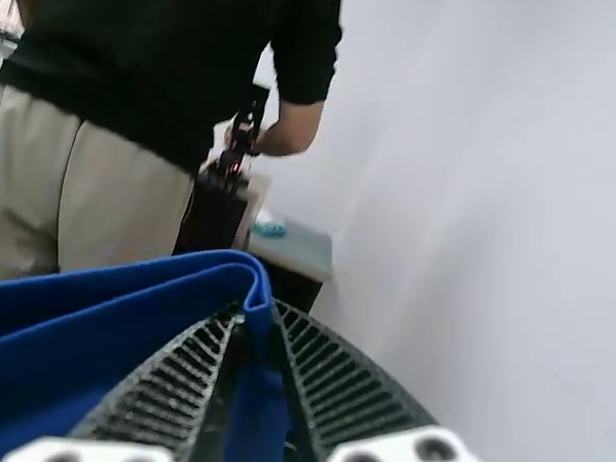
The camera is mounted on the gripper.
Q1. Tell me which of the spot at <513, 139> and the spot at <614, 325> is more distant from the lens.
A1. spot at <513, 139>

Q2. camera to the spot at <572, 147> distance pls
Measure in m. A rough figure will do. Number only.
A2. 0.86

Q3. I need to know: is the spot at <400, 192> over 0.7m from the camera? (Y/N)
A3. Y

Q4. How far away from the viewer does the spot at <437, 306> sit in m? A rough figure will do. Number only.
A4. 1.09

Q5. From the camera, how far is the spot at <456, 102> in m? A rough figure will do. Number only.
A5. 1.36

